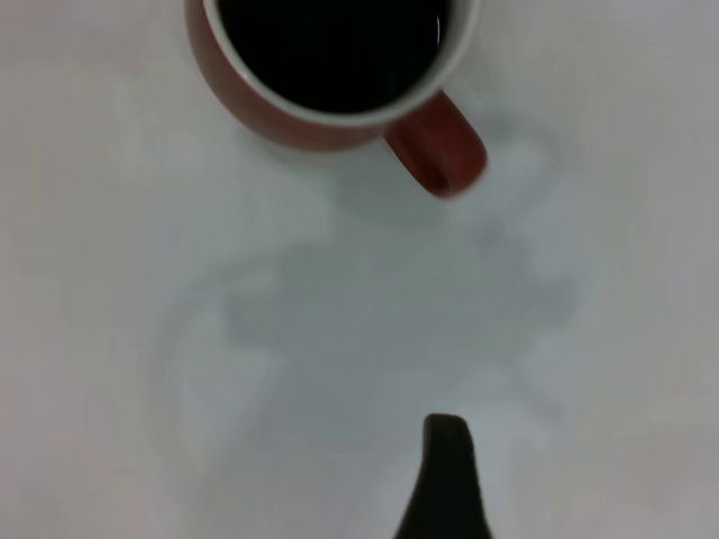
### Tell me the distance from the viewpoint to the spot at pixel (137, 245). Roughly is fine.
290 millimeters

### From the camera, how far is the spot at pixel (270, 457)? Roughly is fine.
318 millimeters

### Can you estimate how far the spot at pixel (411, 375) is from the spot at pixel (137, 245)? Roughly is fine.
137 millimeters

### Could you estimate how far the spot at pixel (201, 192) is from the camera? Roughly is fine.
291 millimeters

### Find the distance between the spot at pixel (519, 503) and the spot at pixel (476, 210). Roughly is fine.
150 millimeters

